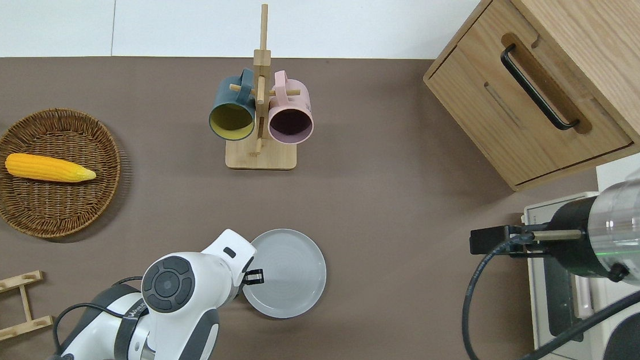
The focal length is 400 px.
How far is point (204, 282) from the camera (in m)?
0.507
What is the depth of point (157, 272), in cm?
49.6
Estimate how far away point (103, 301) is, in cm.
54.3
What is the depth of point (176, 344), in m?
0.504
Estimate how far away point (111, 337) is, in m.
0.524
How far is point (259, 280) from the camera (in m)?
0.739
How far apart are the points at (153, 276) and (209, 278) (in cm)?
7.1
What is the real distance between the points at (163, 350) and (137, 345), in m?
0.039
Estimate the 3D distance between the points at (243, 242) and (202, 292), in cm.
15.0
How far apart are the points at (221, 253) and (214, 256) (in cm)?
2.3
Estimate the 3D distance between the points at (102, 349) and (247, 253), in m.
0.241
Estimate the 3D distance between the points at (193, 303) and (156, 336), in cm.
6.5
